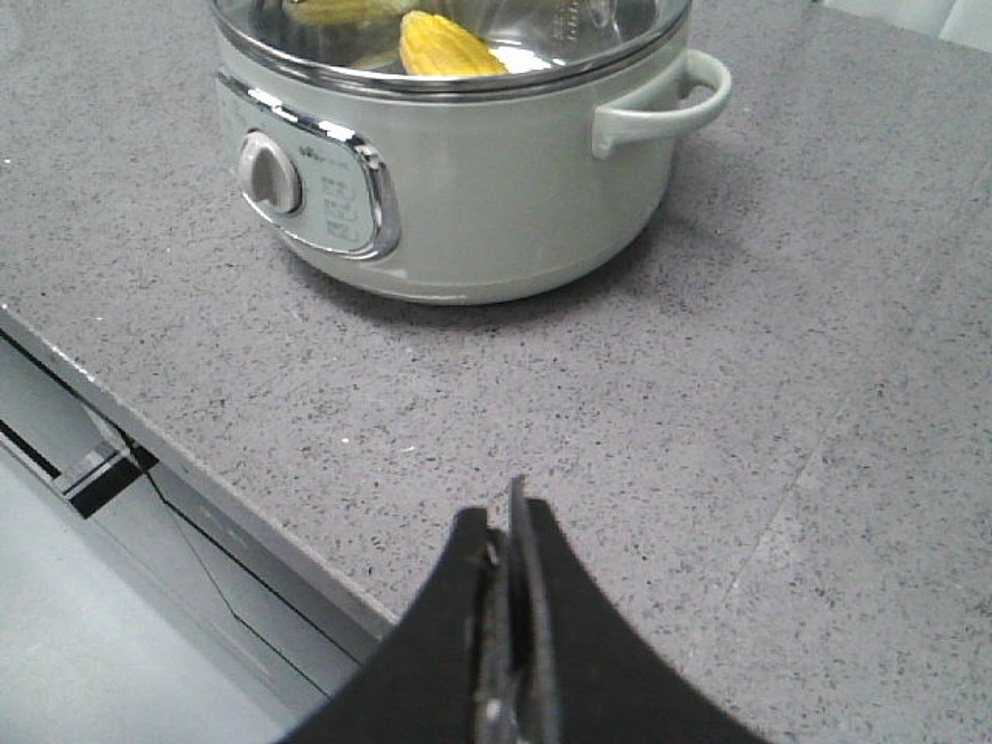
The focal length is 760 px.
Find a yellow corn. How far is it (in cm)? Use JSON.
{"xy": [436, 45], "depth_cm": 43.2}
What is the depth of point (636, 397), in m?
0.377
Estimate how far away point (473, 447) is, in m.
0.357
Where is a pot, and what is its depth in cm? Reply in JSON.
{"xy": [490, 186], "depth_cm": 33.8}
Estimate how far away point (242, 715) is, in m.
1.011
